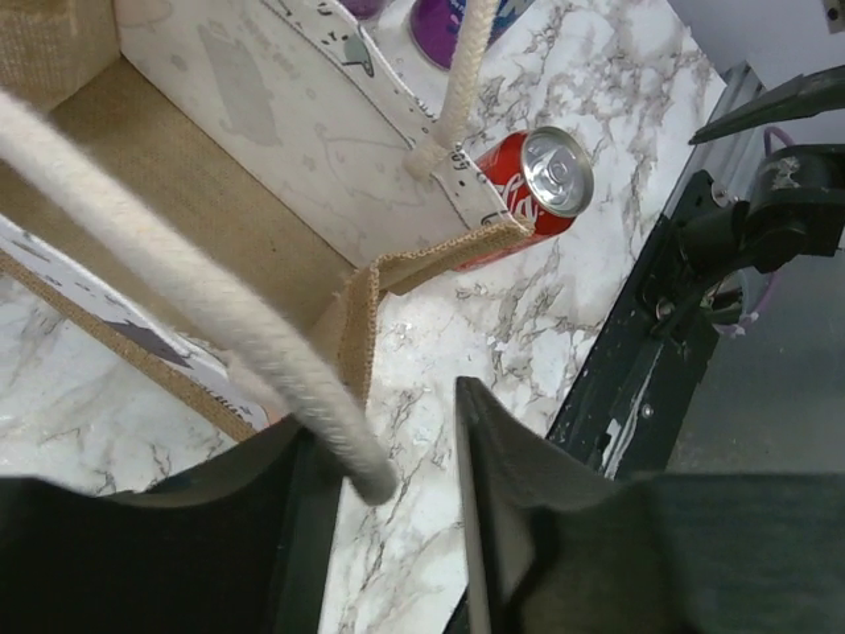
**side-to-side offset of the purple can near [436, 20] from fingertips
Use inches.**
Estimate: 0.7 inches to the right.

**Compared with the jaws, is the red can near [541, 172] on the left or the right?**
right

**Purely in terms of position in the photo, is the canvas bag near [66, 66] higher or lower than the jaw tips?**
The canvas bag near [66, 66] is higher in the photo.

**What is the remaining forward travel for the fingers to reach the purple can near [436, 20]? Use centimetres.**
That'd be 32.8 centimetres.

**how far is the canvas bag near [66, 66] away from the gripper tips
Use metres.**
Approximately 0.223 metres.

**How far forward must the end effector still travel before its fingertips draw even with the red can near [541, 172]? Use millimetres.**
About 165 millimetres.

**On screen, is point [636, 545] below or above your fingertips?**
Point [636, 545] appears below the fingertips in the 2D image.

